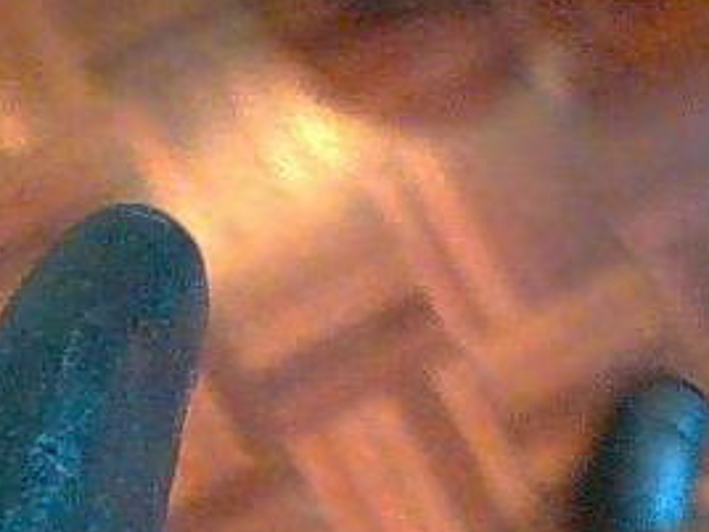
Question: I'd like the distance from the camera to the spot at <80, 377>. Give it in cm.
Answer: 7.0 centimeters

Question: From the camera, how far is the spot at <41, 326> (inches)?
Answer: 3.0 inches

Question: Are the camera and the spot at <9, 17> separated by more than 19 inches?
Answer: Yes

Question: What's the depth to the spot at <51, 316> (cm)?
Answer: 7.7 centimeters

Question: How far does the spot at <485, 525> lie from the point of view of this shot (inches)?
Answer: 26.0 inches

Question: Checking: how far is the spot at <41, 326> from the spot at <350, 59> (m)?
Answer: 0.579 meters

